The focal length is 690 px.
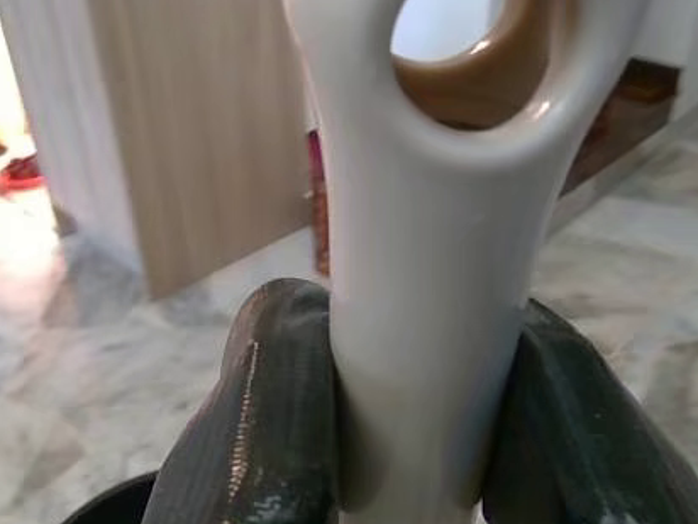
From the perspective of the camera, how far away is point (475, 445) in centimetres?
7.8

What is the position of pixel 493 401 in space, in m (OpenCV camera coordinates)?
(0.016, 0.015, 0.075)

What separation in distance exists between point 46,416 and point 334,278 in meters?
1.158

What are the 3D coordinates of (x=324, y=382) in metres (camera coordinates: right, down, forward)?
(-0.002, 0.012, 0.069)

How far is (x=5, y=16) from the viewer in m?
1.272

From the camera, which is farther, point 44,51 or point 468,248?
point 44,51

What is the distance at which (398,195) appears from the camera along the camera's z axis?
0.060 m

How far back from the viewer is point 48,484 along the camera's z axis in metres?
0.993

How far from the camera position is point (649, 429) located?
6.7cm

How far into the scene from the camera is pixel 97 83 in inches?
43.98

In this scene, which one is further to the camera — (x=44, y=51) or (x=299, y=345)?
(x=44, y=51)

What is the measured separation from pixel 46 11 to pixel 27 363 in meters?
0.595

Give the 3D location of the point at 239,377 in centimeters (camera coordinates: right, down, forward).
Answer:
(-1.1, 1.2, 6.9)

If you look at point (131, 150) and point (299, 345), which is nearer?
point (299, 345)

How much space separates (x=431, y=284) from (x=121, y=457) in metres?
1.068

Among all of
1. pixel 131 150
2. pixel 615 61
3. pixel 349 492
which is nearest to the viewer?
pixel 615 61

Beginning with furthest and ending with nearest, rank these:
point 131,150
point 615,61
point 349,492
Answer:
point 131,150
point 349,492
point 615,61

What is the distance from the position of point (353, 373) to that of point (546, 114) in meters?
0.032

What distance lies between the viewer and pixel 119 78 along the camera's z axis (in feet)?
3.665

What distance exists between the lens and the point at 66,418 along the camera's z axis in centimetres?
109.5

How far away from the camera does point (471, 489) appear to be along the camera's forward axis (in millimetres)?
84
